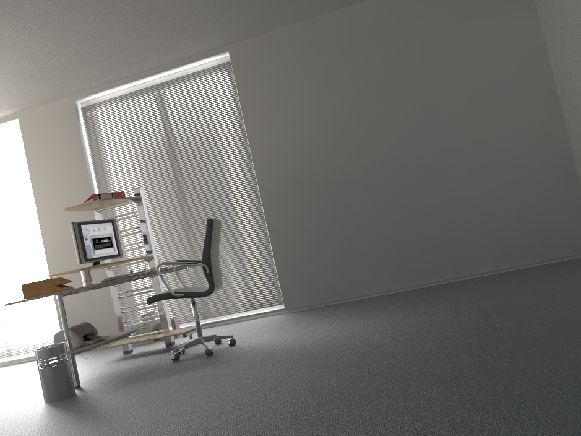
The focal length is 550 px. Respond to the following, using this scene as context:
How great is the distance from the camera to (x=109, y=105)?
6475mm

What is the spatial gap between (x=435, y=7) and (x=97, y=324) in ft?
16.7

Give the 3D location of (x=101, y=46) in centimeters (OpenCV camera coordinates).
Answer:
(-184, -168, 535)

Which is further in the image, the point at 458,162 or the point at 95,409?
the point at 458,162

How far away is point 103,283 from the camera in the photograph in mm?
4136

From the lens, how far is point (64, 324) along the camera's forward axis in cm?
411

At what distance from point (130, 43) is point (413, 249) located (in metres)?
3.50

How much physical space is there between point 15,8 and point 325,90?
9.66 ft

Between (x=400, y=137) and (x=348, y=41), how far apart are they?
3.75ft

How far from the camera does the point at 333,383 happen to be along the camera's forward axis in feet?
8.79

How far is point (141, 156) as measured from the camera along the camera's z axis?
20.9ft

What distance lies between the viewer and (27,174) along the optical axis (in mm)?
6776

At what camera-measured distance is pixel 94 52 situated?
17.9 feet

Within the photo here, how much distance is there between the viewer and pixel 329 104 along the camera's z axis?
5767 millimetres

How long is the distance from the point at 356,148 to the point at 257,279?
177cm

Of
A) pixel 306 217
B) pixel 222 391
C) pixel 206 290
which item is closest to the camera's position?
pixel 222 391

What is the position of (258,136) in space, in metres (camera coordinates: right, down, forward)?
(-0.35, -0.88, 5.96)

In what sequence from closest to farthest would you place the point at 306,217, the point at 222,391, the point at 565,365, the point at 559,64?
1. the point at 565,365
2. the point at 222,391
3. the point at 559,64
4. the point at 306,217

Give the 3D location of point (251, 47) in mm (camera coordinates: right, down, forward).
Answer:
(-424, -1848, 5972)

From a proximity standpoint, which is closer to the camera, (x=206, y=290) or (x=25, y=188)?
(x=206, y=290)

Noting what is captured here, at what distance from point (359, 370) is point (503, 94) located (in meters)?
3.65

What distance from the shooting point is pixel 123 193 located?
523 centimetres

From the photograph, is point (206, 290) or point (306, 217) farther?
point (306, 217)
